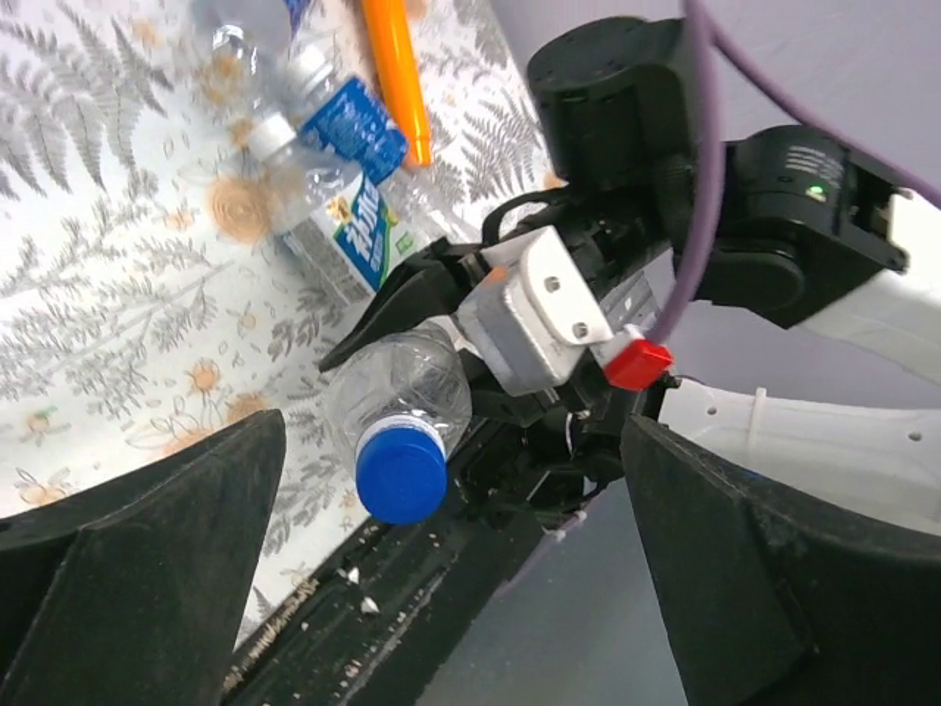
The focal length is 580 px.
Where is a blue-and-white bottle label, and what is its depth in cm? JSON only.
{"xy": [355, 124], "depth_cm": 39.5}
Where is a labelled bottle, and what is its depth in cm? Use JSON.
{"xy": [331, 214], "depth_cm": 37.0}
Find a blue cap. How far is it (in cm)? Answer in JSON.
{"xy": [400, 464], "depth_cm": 18.5}
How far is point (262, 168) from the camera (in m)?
0.41
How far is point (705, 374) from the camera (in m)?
0.76
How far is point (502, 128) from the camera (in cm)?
59.2
